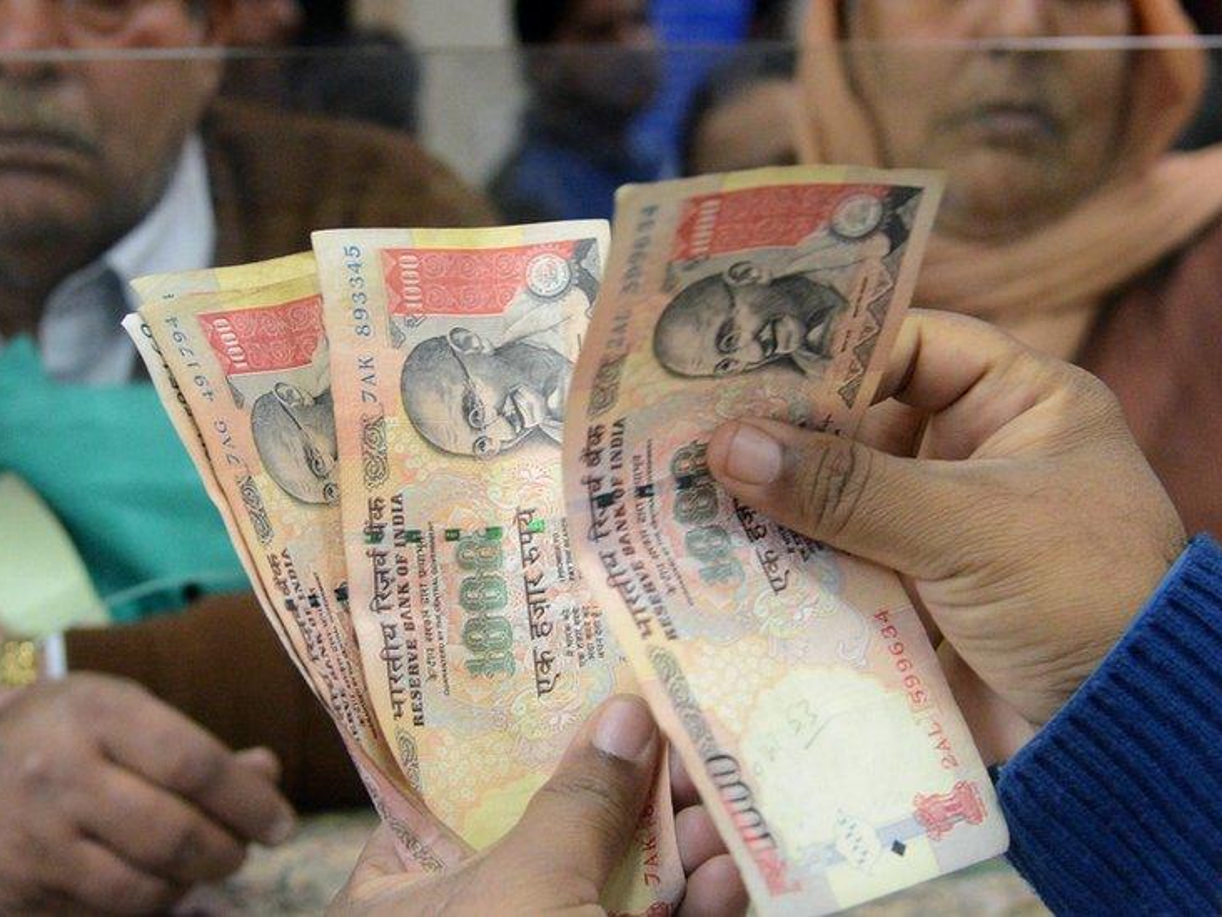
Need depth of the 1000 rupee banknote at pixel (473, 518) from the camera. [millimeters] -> 527 mm
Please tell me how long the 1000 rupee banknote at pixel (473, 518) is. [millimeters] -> 163 mm
